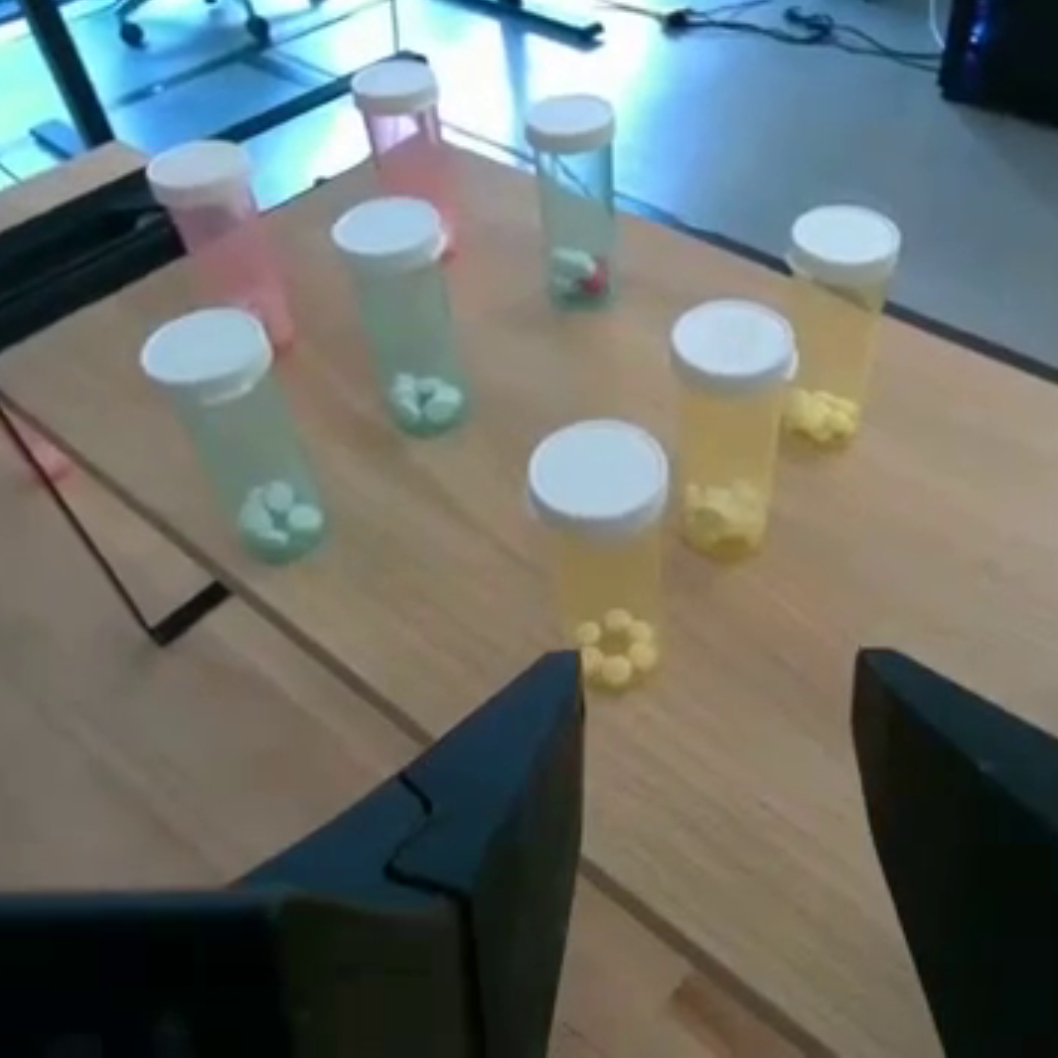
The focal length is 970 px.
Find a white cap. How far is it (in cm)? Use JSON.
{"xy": [600, 466], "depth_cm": 18.2}
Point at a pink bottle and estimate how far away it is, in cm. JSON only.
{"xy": [195, 174], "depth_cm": 26.3}
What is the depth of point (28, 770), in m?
0.373
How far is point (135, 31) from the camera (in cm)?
305.7
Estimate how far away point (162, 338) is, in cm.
21.1
